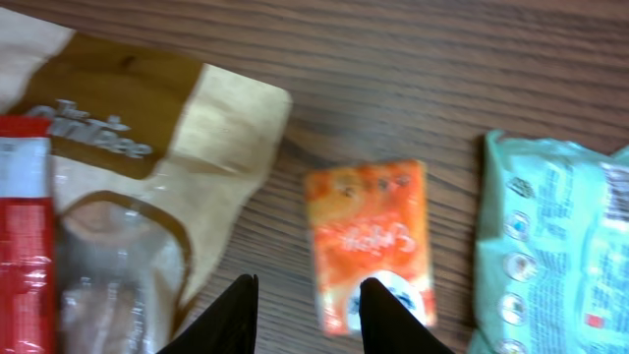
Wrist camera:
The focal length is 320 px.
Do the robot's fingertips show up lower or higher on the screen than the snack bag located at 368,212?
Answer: Lower.
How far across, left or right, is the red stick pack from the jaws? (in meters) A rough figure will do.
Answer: Left: 0.12 meters.
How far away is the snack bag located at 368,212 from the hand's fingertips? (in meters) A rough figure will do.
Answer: Roughly 0.05 meters.
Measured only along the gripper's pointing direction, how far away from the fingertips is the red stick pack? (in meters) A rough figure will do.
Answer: Roughly 0.03 meters.
